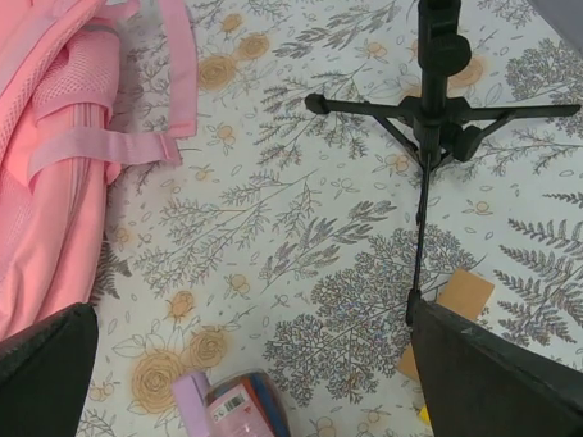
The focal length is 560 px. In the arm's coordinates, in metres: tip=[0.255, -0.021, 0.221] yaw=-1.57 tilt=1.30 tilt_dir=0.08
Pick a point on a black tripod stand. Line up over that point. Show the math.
Black tripod stand: at (436, 113)
Going straight down, the gripper lands at: (348, 415)
Gap right in the image ≈ 0.070 m
Gap up in the image ≈ 0.156 m
Image right, in the arm's axes = (cos(yaw), sin(yaw)) = (cos(-1.57), sin(-1.57)) = (0.001, -1.000)
Image up, in the arm's axes = (-sin(yaw), cos(yaw)) = (1.000, 0.001)
Move = gap right * image right + gap up * image up = 0.070 * (0.001, -1.000) + 0.156 * (1.000, 0.001) = (0.156, -0.070) m
Goal = tip + move = (0.255, -0.021) + (0.156, -0.070) = (0.411, -0.091) m
Distance to move = sqrt(0.156^2 + (-0.070)^2) = 0.171 m
Lined up already (within 0.02 m)? 0.171 >= 0.02, so no
